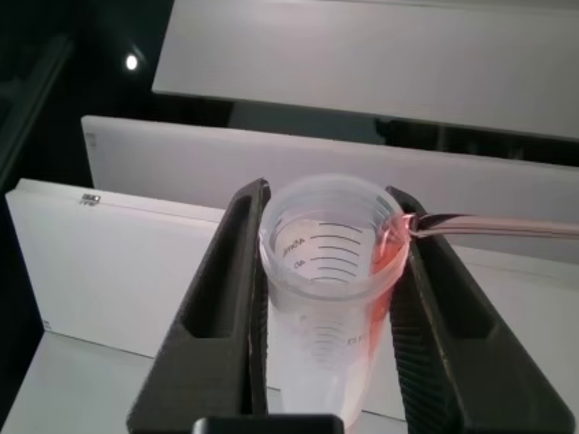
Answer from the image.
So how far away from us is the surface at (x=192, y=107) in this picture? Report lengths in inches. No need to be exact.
Around 63 inches.
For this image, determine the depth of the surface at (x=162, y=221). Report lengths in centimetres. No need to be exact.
It's 92 centimetres away.
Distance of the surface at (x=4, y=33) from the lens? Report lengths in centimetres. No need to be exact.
Maybe 207 centimetres.
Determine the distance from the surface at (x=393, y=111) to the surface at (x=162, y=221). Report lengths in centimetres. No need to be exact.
It's about 84 centimetres.
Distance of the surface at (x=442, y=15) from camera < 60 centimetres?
no
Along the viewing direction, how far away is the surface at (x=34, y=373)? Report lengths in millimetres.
1193 millimetres from the camera.
